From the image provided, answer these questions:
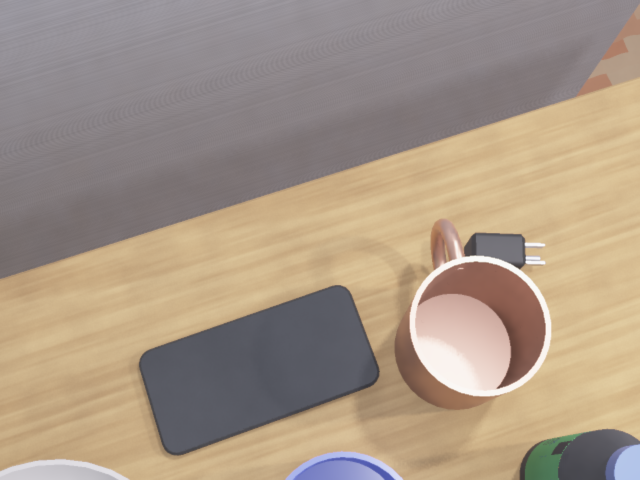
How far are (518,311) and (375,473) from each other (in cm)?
14.2

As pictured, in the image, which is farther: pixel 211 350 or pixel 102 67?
pixel 102 67

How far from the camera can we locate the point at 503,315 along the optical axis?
0.574 meters

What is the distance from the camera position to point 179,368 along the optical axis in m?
0.569

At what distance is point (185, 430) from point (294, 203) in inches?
6.96

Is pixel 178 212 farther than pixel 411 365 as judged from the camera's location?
Yes

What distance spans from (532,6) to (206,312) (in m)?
0.719

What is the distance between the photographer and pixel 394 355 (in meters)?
0.582

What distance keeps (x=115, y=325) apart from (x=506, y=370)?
0.272 meters

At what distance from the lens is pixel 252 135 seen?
3.907ft

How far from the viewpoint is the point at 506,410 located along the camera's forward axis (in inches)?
22.52

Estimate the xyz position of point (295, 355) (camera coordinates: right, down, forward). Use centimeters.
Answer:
(-1.7, 7.9, 57.3)

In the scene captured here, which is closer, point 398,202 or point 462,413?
point 462,413

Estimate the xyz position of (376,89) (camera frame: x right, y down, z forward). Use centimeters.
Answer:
(7.9, -21.2, 118.4)

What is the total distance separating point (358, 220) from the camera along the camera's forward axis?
609 mm

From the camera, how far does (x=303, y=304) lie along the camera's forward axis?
1.911 feet

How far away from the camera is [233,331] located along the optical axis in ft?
1.892
